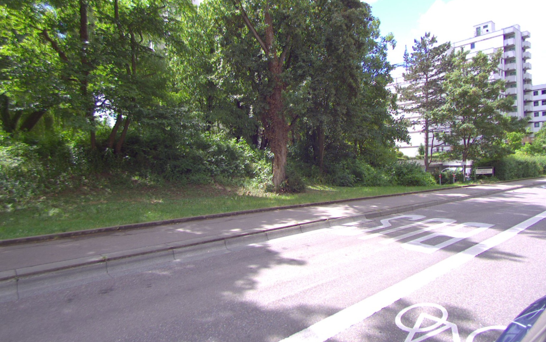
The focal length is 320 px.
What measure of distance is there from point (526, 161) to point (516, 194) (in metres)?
17.1

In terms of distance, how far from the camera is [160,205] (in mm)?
8877

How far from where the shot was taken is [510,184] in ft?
67.1

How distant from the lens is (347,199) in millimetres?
11627

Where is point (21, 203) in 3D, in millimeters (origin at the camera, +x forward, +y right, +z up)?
(8912, -7068, -892)

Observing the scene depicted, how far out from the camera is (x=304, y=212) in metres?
8.80

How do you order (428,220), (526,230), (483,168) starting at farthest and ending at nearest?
(483,168)
(428,220)
(526,230)

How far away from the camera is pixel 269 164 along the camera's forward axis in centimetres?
1669

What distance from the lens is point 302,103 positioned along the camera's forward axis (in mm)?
12216

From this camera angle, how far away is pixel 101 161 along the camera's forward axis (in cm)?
1240

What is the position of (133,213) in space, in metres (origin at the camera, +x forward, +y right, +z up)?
(7.68, -3.32, -0.98)

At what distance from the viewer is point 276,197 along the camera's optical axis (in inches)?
444

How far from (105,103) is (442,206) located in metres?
12.6

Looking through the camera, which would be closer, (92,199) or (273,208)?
(273,208)

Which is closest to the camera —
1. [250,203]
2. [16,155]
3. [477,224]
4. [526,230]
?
[526,230]

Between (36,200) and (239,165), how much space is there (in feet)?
25.9

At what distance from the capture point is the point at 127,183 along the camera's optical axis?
11.4m

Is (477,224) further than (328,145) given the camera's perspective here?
No

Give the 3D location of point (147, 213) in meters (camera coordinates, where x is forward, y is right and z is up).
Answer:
(7.78, -3.04, -0.99)

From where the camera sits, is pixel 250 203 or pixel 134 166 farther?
pixel 134 166

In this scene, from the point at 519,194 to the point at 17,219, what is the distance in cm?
1898

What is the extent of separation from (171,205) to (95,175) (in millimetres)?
4392

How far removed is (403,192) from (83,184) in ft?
41.3
